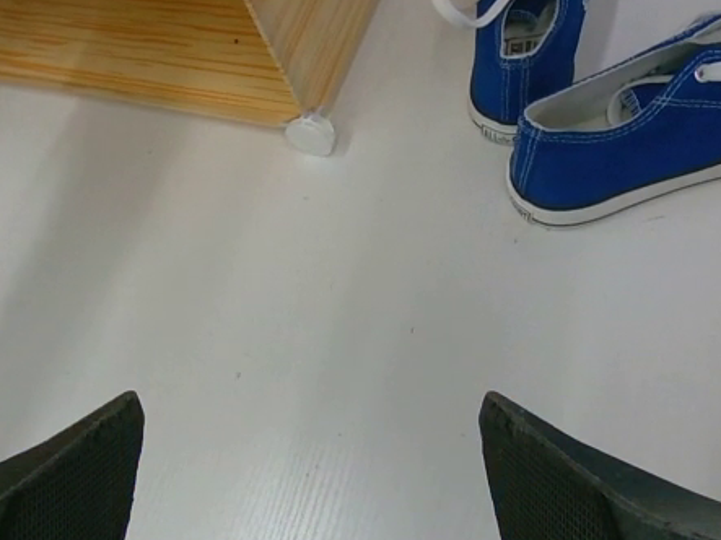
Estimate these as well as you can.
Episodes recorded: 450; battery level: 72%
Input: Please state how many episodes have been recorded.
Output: 450 episodes
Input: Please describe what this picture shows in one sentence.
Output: The picture shows a pair of blue sneakers and part of a light wooden piece of furniture on a pale floor, with two dark gripper fingers at the lower edge.
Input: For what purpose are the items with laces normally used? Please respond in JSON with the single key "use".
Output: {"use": "being worn on the feet for walking"}
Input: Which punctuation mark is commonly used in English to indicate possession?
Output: The apostrophe
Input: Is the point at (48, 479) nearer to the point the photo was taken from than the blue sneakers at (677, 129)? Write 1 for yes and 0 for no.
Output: 1
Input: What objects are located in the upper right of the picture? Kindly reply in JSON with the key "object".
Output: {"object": "a pair of shoes"}
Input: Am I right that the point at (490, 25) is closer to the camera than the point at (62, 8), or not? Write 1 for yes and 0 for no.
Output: 1
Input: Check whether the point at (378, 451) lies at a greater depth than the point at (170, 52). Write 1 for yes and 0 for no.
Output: 0
